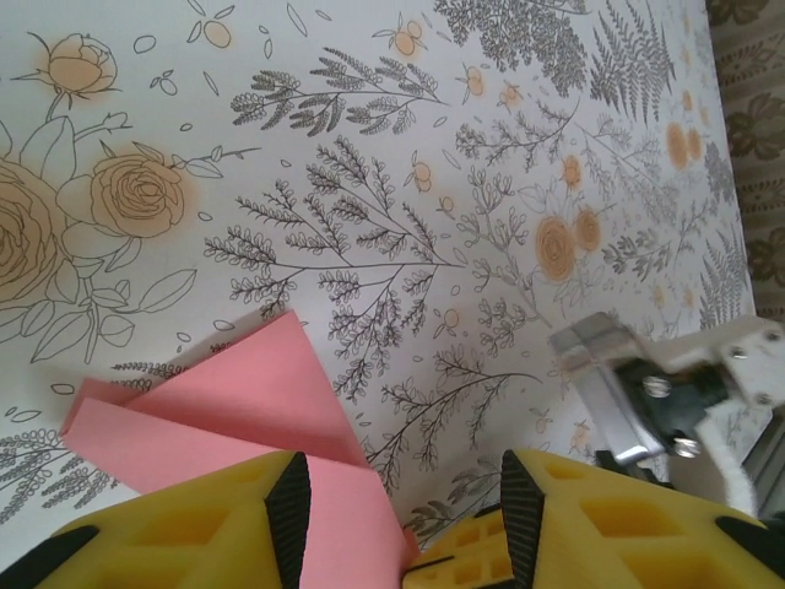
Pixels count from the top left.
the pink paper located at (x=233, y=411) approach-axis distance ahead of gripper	5.6 cm
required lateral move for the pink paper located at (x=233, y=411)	left
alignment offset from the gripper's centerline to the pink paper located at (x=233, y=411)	left 5.6 cm / down 3.2 cm
